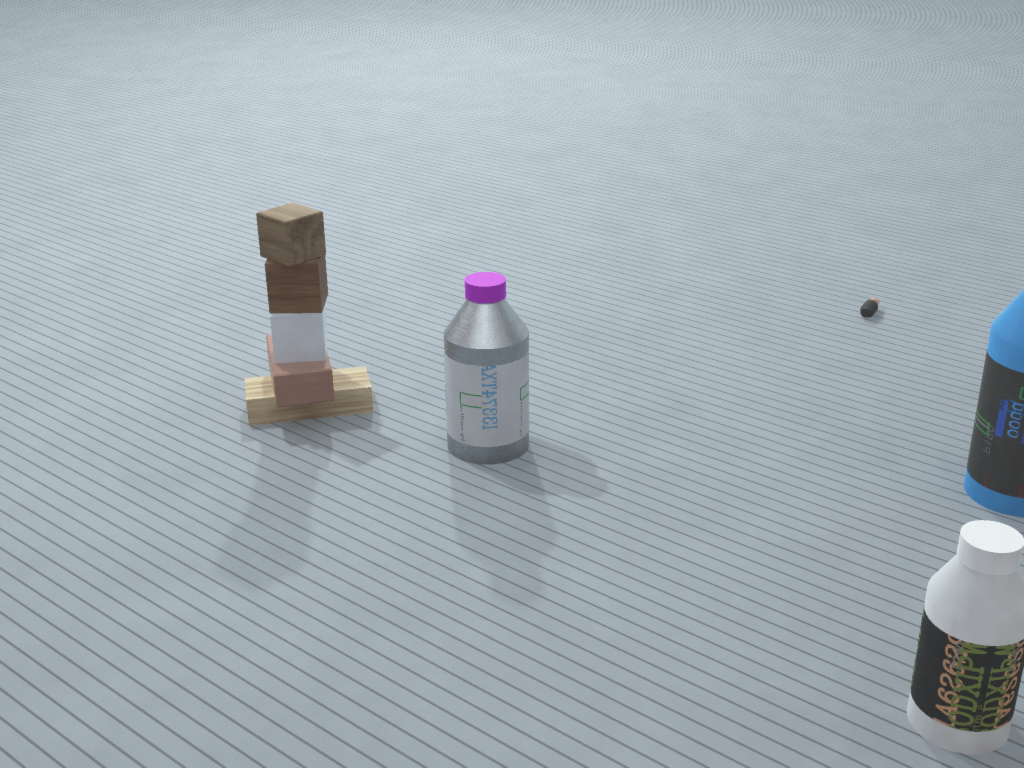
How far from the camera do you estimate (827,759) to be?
2.092 ft

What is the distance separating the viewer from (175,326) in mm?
1165

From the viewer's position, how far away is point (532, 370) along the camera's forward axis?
107.0 centimetres

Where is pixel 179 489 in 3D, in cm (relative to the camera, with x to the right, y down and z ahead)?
(-24.0, 7.6, 89.1)

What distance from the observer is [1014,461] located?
834 millimetres

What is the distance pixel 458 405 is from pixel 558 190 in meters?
0.70

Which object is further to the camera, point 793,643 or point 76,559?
point 76,559

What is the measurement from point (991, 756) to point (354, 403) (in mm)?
545

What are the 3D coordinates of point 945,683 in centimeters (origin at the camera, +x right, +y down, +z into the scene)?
(22.1, 15.3, 62.9)

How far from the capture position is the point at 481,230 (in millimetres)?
1414

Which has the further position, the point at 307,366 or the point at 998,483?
the point at 307,366

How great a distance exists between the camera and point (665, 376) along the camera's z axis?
3.467 ft

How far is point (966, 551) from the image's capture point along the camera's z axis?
610 millimetres

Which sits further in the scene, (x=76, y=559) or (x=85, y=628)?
(x=76, y=559)

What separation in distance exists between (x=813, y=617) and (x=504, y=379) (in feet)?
0.91

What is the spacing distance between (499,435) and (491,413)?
20 mm

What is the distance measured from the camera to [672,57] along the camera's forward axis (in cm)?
232.6

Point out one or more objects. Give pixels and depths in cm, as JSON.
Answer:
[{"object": "bottle", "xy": [486, 375], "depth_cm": 88.9}]
